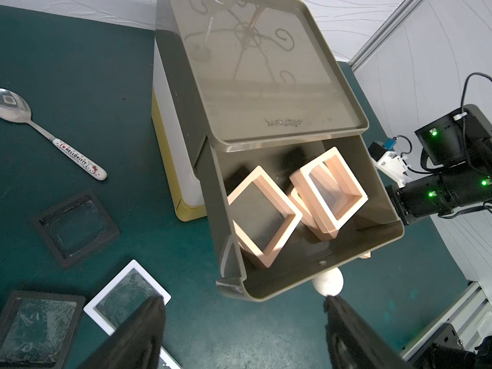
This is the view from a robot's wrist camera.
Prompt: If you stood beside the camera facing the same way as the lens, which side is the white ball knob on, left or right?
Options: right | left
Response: right

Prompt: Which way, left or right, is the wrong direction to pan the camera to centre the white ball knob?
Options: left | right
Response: left

